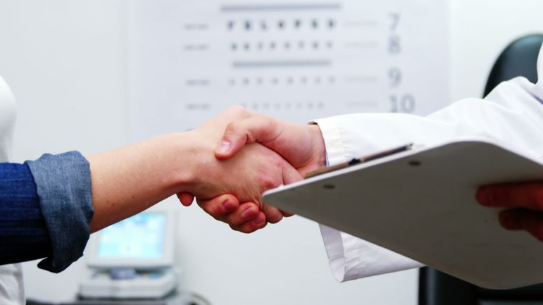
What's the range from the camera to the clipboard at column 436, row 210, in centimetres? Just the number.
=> 84.9
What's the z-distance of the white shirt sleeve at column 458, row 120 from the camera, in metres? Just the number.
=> 1.169
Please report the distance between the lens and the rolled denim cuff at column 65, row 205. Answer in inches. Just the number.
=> 37.2
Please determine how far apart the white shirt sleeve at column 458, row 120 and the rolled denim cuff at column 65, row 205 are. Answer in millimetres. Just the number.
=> 447
